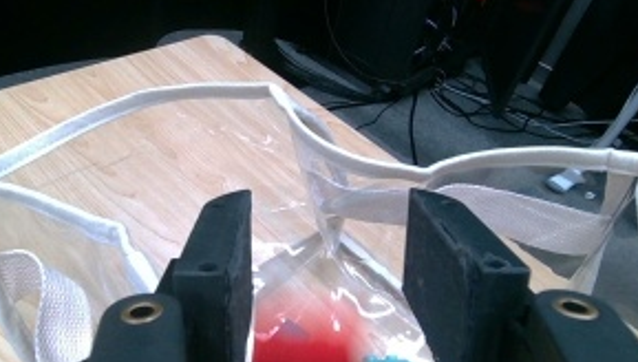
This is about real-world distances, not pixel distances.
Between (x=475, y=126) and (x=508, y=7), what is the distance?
1.538 feet

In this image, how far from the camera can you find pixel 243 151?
1.541ft

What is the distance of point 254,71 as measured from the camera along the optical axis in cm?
58.5

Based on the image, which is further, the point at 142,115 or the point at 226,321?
the point at 142,115

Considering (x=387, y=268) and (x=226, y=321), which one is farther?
(x=387, y=268)

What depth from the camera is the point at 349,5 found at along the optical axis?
5.298ft

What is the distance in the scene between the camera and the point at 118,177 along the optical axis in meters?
0.41

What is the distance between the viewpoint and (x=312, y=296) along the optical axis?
0.36 m

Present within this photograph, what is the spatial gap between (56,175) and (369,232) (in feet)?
0.91

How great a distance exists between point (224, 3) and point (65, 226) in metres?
1.56

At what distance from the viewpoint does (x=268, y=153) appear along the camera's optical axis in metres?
0.47

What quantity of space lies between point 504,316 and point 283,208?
0.35 metres

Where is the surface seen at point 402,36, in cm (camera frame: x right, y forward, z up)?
(27.4, 162.0, 47.7)

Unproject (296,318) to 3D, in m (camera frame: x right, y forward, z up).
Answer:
(-0.016, 0.344, -0.100)

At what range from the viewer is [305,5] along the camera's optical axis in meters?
1.64

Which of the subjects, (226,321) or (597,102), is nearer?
(226,321)

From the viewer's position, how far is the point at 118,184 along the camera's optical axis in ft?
1.34

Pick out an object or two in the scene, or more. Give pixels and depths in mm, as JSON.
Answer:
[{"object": "red block", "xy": [303, 356], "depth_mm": 318}]
